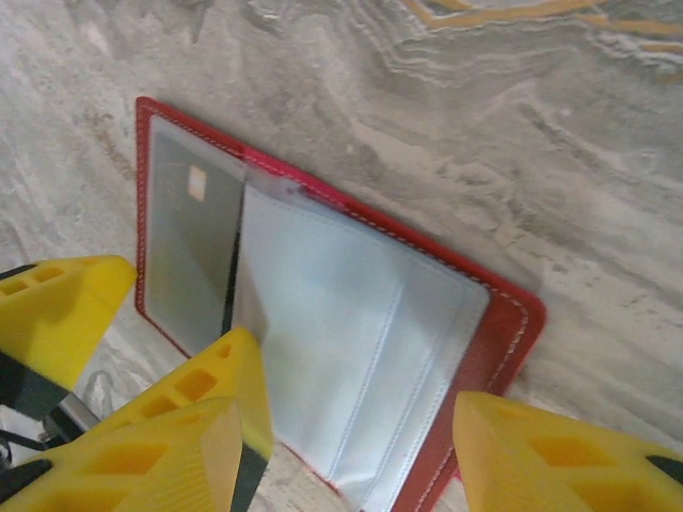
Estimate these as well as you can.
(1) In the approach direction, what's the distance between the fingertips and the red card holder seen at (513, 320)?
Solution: Approx. 1.2 cm.
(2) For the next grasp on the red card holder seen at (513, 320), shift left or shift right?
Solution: The red card holder seen at (513, 320)? right.
